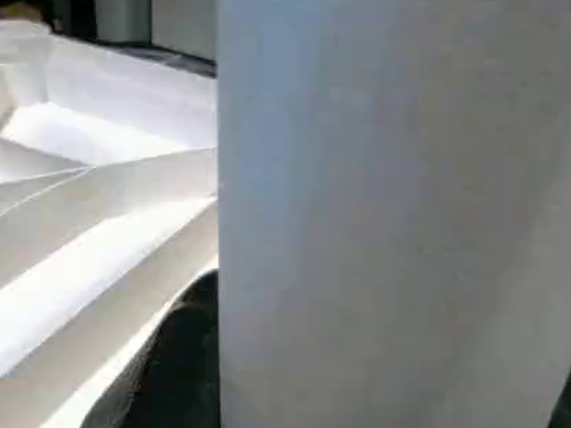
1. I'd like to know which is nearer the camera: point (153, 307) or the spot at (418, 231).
The spot at (418, 231)
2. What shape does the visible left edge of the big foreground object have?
It is a straight, vertical edge.
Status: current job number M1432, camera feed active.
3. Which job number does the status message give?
M1432
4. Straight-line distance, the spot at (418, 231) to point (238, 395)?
30 millimetres
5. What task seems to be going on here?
The gripper seems to be handling a pale, flat-faced object, though the exact task isn't clear.
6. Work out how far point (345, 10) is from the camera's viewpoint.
45 millimetres
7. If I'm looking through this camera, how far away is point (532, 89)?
45 millimetres
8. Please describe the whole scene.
A plain pale grey surface fills most of the view, blocking what lies behind it. On the left there are white surfaces with raised edges, lit by bright patches of light. Dark shapes show at the bottom of the view, and the background at the top left is dark and grey.
